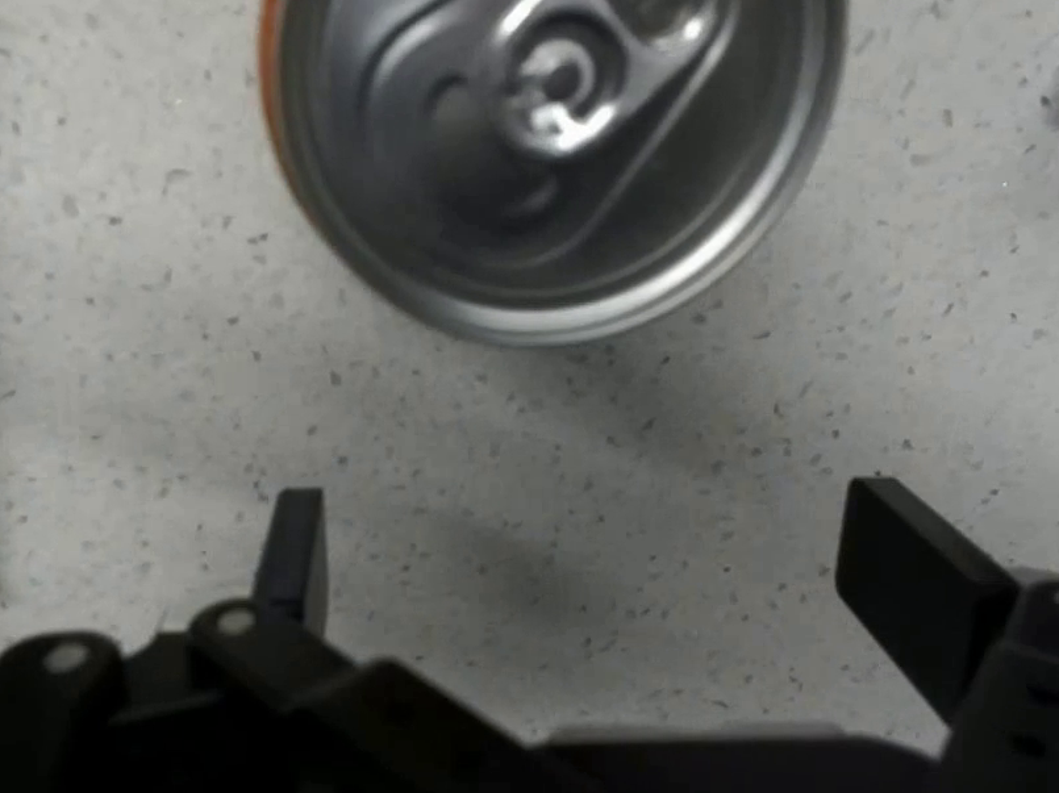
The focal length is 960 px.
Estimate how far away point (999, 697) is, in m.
0.09
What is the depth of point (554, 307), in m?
0.10
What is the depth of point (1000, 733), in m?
0.08
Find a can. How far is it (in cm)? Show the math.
Position in the image: (549, 111)
Opposite edges: (275, 148), (816, 148)
Size in pixels = 816 - 275 = 541 px
Physical size ≈ 5.5 cm
Depth = focal length × physical size / size in pixels = 960 × 5.5 / 541 = 9.8 cm
